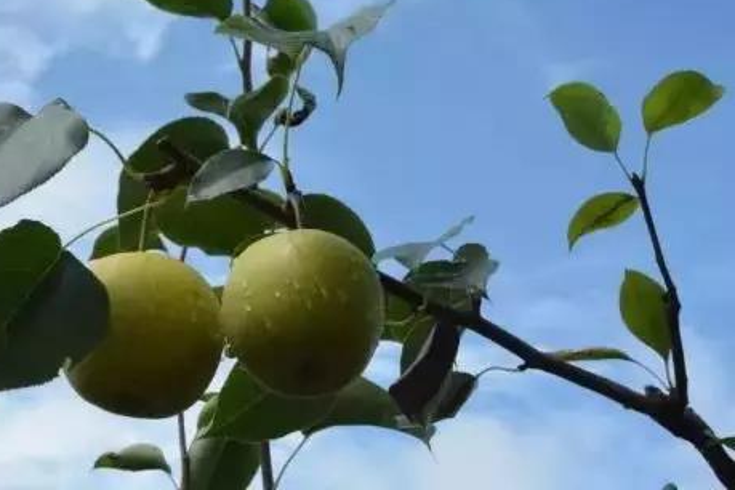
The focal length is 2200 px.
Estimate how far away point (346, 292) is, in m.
1.050
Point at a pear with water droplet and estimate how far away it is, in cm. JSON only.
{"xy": [303, 311], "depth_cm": 104.6}
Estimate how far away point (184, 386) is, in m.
1.079
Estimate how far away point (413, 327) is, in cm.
124.1
